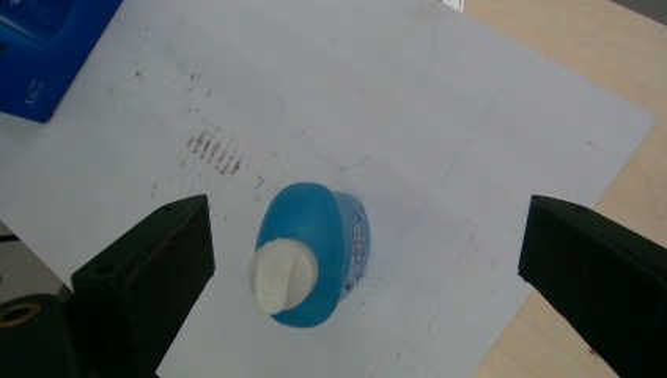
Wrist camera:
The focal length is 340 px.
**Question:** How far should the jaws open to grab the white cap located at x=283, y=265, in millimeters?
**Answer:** The white cap located at x=283, y=265: about 32 millimeters.

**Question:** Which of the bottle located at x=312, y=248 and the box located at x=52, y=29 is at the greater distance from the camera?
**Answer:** The box is further.

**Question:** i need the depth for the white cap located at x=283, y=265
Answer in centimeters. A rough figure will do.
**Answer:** Its depth is about 16 centimeters.

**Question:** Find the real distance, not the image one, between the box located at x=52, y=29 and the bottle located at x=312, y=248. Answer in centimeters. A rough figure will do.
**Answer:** Just about 42 centimeters.

